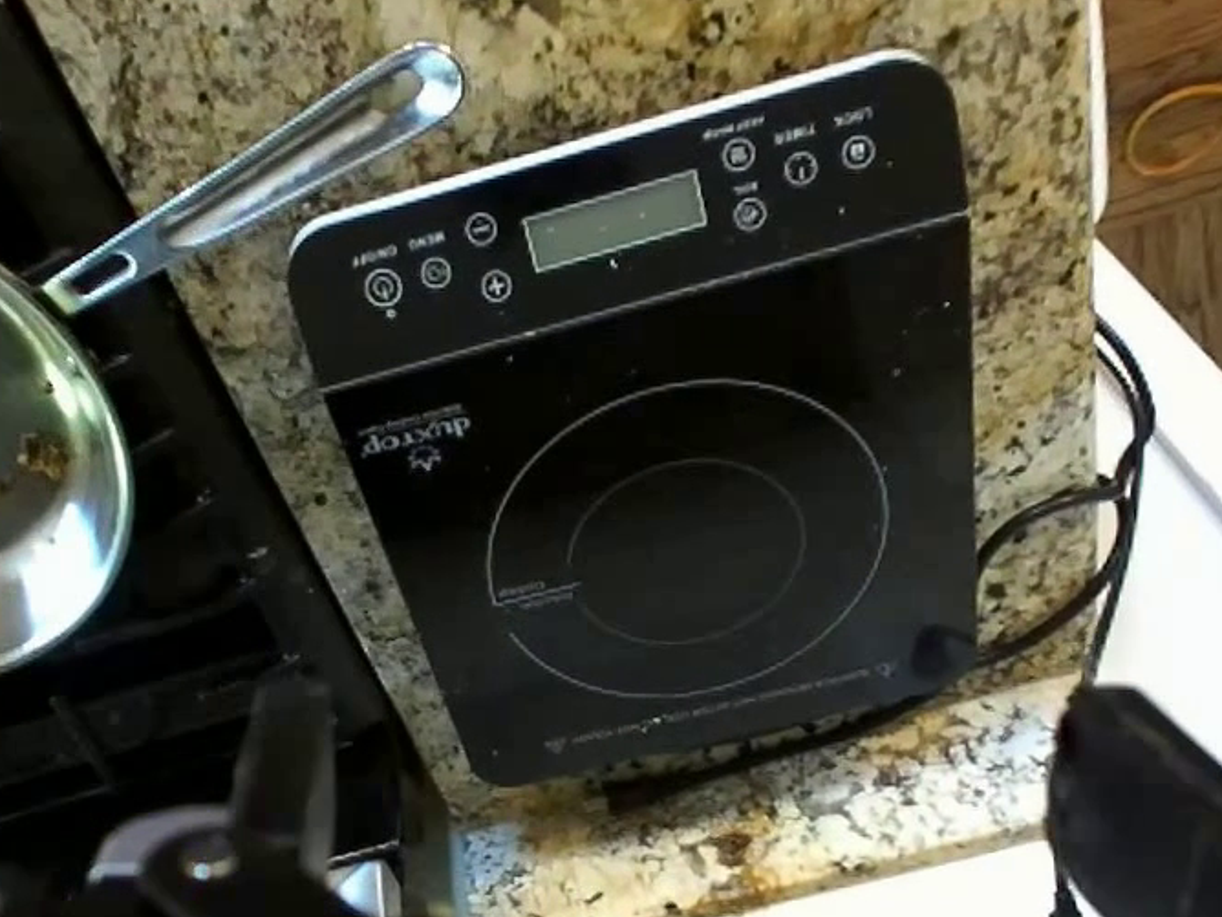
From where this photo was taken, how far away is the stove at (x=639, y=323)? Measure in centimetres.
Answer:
59.8
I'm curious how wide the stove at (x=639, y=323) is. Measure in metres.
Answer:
0.289
